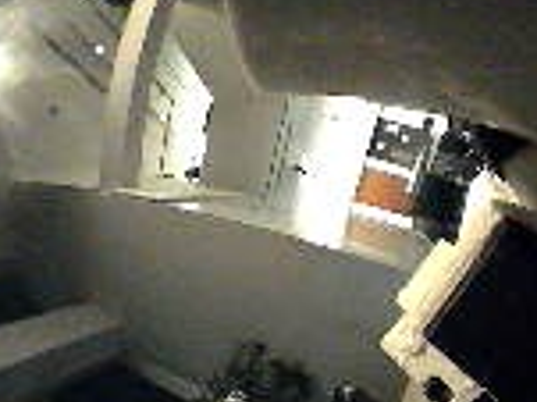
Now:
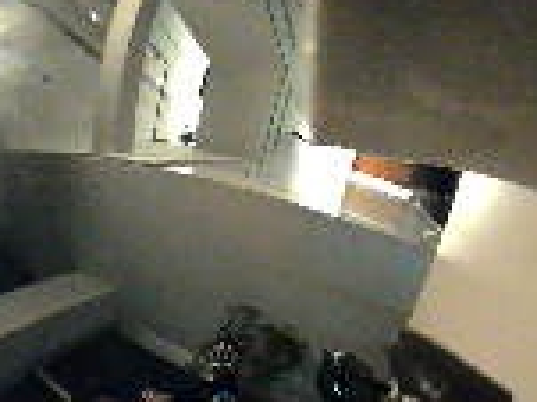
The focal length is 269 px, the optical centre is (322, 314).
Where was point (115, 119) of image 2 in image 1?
[121, 153]
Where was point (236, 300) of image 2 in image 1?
[243, 335]
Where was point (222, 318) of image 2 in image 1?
[229, 352]
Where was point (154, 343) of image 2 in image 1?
[162, 377]
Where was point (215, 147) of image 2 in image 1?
[219, 183]
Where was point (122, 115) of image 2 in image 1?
[128, 149]
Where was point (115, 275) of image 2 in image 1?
[121, 309]
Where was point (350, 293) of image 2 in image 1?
[356, 325]
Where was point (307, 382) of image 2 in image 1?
out of view
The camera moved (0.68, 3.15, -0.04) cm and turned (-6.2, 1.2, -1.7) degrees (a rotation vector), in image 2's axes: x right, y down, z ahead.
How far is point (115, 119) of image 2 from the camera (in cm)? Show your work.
In image 1: (121, 153)
Lens distortion: too large to triangulate
Estimated depth ≈ 198.8 cm
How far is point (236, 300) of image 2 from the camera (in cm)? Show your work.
In image 1: (243, 335)
Lens distortion: small
Corrected for the turn = (243, 335) rotated by (6.2, -1.2, 1.7) degrees = (237, 303)
Shift in y = 303 - 300 = 3 px, too small to triangulate
Estimated depth ≈ 235.8 cm
